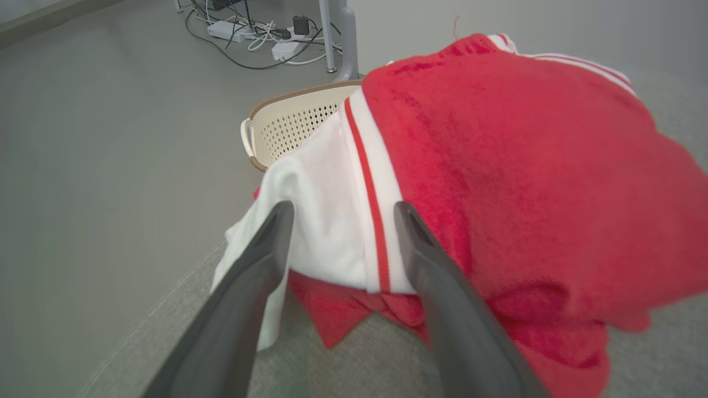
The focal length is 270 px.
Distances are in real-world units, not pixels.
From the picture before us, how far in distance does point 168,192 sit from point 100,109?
1.804 feet

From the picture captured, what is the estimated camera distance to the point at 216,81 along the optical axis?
0.931 m

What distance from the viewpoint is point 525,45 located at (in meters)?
0.508

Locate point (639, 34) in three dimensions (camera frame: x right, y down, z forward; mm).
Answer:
(448, -244, 394)

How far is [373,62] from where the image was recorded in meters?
0.772

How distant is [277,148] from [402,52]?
0.403 m

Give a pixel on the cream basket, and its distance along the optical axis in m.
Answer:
(293, 122), 0.635 m

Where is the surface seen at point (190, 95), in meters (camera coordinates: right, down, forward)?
(-0.543, -0.317, 0.897)

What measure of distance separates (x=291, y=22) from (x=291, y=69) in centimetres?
36.1

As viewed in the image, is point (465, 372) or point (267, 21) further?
point (267, 21)

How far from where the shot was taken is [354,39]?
0.749 meters

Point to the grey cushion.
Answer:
(680, 365)

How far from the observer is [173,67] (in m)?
1.019

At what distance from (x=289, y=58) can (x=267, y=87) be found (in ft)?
0.574

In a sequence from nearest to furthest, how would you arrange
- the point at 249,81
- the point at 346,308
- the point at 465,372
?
the point at 465,372 < the point at 346,308 < the point at 249,81

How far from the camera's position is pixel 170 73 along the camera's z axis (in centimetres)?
99.7

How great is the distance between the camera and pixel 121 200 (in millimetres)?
627

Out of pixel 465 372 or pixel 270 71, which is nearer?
pixel 465 372

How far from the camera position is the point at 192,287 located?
14.9cm

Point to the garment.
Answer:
(525, 166)
